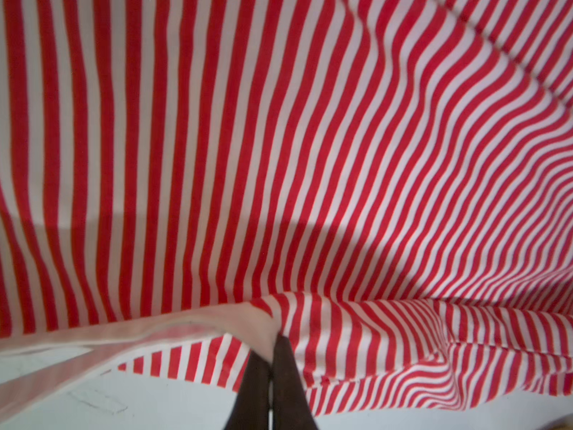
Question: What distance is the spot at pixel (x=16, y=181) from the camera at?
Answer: 9.2 centimeters

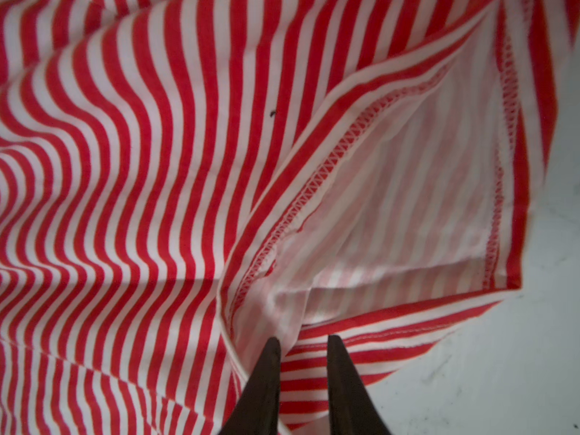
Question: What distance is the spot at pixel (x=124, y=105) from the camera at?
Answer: 10.8 centimeters

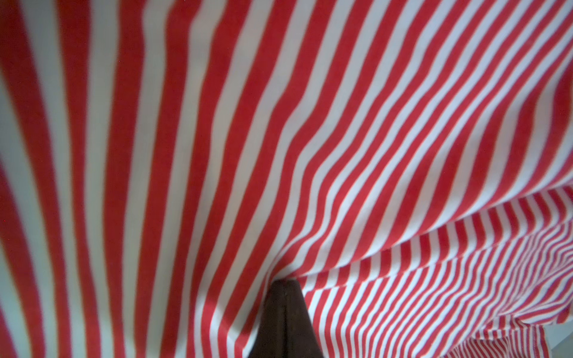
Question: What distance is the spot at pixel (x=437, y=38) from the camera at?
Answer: 6.3 centimeters

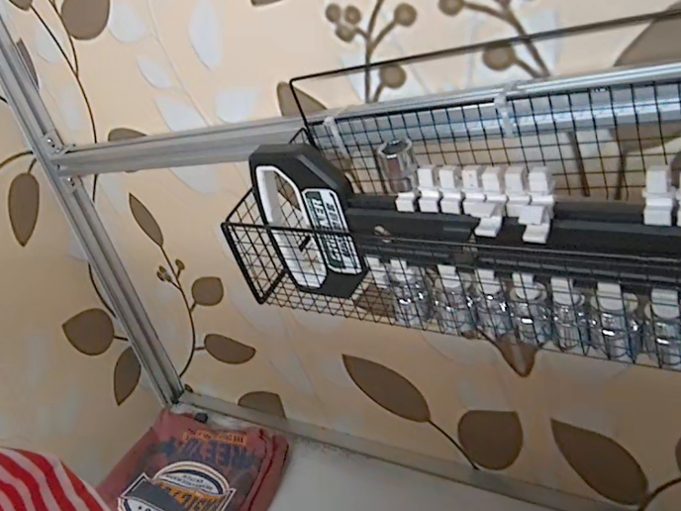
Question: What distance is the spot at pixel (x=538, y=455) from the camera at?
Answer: 77.5 centimeters

